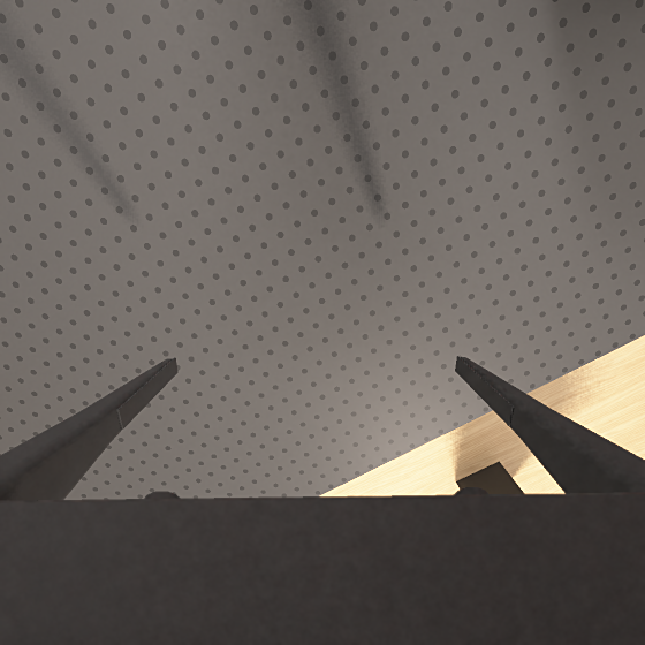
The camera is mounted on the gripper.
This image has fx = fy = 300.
Is the spot at 308,247 nearer to the camera than the spot at 402,393, or the other way round? -> The spot at 308,247.
So how far away from us is the spot at 90,187 in this picture (inches)? Roughly is fine. Don't use digits. -> Five inches.
Distance, the spot at 577,69 to the spot at 90,187 (inches)? Roughly is fine. Don't use digits. -> Eight inches.
Please estimate how far the spot at 402,393 lies from the spot at 634,80. Give it in inches. Roughly is fine. Don't use digits. -> Seven inches.
